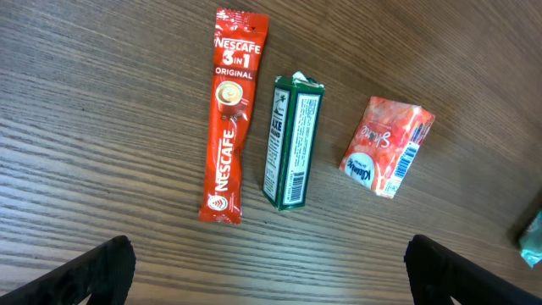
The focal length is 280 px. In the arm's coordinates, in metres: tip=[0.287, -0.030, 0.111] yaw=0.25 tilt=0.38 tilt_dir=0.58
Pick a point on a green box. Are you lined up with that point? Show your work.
Green box: at (300, 91)
Going straight down, the gripper lands at: (214, 149)
Gap right in the picture ≈ 0.055 m
Gap up in the picture ≈ 0.042 m
Picture right, in the arm's axes = (cos(yaw), sin(yaw)) = (cos(0.25), sin(0.25)) = (0.969, 0.247)
Picture up, in the arm's axes = (-sin(yaw), cos(yaw)) = (-0.247, 0.969)
Move = gap right × picture right + gap up × picture up = 0.055 × (0.969, 0.247) + 0.042 × (-0.247, 0.969) = (0.043, 0.054) m
New position = tip + move = (0.287, -0.030) + (0.043, 0.054) = (0.330, 0.024) m
Length of the move = √(0.043² + 0.054²) = 0.069 m
Lined up (within 0.02 m)? 0.069 ≥ 0.02, so no
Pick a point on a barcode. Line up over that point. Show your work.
Barcode: at (409, 153)
Going straight down, the gripper lands at: (214, 149)
Gap right in the picture ≈ 0.143 m
Gap up in the picture ≈ -0.007 m
Picture right, in the arm's axes = (cos(yaw), sin(yaw)) = (cos(0.25), sin(0.25)) = (0.969, 0.247)
Picture up, in the arm's axes = (-sin(yaw), cos(yaw)) = (-0.247, 0.969)
Move = gap right × picture right + gap up × picture up = 0.143 × (0.969, 0.247) + (-0.007) × (-0.247, 0.969) = (0.140, 0.029) m
New position = tip + move = (0.287, -0.030) + (0.140, 0.029) = (0.427, -0.001) m
Length of the move = √(0.140² + 0.029²) = 0.143 m
Lined up to begin with (within 0.02 m)? 0.143 ≥ 0.02, so no
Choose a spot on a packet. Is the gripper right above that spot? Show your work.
Packet: at (395, 122)
Going straight down, the gripper lands at: (214, 149)
Gap right in the picture ≈ 0.136 m
Gap up in the picture ≈ 0.017 m
Picture right, in the arm's axes = (cos(yaw), sin(yaw)) = (cos(0.25), sin(0.25)) = (0.969, 0.247)
Picture up, in the arm's axes = (-sin(yaw), cos(yaw)) = (-0.247, 0.969)
Move = gap right × picture right + gap up × picture up = 0.136 × (0.969, 0.247) + 0.017 × (-0.247, 0.969) = (0.128, 0.050) m
New position = tip + move = (0.287, -0.030) + (0.128, 0.050) = (0.415, 0.020) m
Length of the move = √(0.128² + 0.050²) = 0.137 m
Lined up (within 0.02 m)? 0.137 ≥ 0.02, so no
